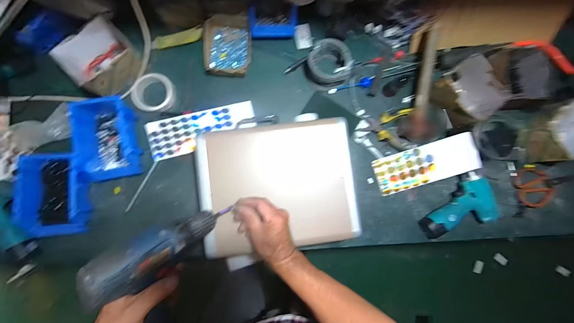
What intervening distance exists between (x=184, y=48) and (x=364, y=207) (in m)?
0.634

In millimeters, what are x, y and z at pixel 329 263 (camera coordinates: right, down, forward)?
(278, 671, 1664)

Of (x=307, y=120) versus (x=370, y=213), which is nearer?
(x=307, y=120)

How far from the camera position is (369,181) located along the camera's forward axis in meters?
0.678

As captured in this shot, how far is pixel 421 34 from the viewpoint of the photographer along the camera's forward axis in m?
0.669

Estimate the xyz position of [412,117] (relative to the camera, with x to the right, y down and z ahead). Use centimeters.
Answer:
(32.0, -11.3, 64.8)

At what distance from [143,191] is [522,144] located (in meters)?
1.000

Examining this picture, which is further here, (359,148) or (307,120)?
(359,148)

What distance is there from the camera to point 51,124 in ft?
2.016

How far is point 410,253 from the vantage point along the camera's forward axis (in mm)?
1498

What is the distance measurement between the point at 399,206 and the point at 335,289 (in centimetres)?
36.3

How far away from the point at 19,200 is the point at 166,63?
445mm

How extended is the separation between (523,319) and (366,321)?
77.97 inches

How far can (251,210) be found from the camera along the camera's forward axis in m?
0.443

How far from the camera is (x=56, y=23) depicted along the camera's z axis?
606 millimetres

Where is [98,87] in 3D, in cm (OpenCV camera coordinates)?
(-43.1, -17.0, 58.2)

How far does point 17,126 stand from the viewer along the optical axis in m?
0.608

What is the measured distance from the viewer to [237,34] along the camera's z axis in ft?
2.208

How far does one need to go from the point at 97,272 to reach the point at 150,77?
488 millimetres

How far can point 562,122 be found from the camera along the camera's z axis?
68.0 cm
